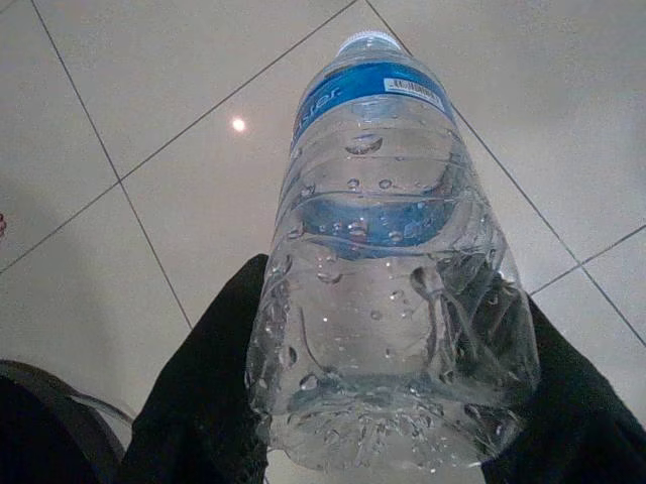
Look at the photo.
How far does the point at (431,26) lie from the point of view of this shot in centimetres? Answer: 65.5
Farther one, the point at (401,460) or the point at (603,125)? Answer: point at (603,125)
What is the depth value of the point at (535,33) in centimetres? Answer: 61.3
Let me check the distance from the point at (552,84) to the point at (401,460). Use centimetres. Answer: 66.9
